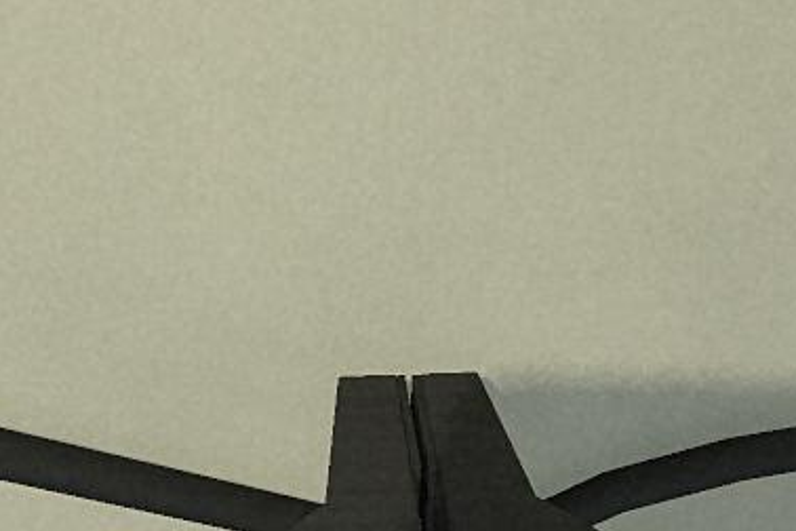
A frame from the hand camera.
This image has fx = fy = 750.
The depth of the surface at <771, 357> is 10 centimetres.
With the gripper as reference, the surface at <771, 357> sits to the right.
